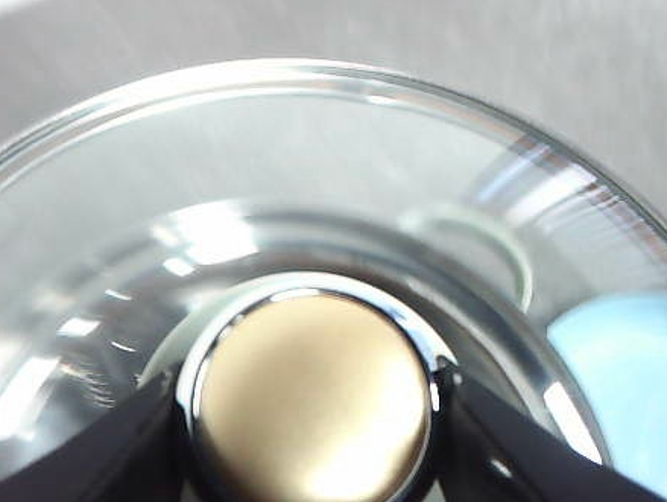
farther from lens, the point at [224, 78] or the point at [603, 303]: The point at [603, 303]
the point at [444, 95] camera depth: 20.5 cm
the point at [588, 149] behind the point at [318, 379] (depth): 42.2 cm
